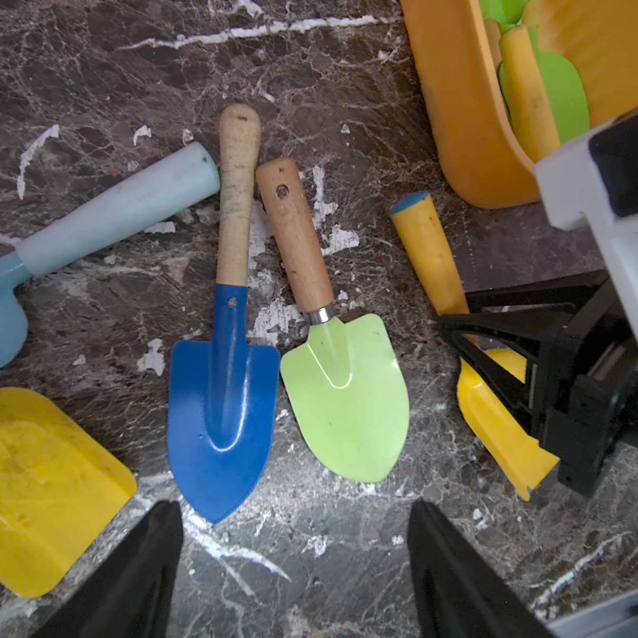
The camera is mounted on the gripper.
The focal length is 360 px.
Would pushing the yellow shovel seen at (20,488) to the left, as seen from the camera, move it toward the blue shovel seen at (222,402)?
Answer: no
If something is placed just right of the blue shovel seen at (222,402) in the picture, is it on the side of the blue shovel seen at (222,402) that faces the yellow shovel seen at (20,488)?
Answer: no
